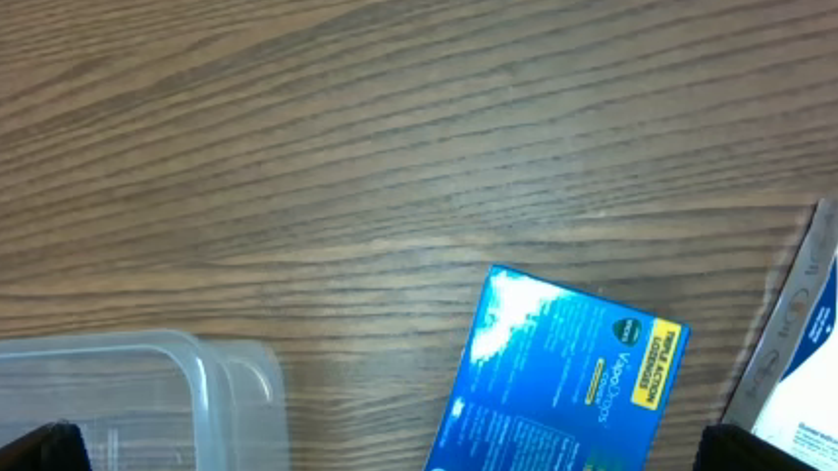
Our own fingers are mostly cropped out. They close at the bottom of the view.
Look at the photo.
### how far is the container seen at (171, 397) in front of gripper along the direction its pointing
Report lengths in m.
0.182

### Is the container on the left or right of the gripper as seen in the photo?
left

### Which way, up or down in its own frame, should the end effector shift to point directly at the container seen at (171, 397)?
down

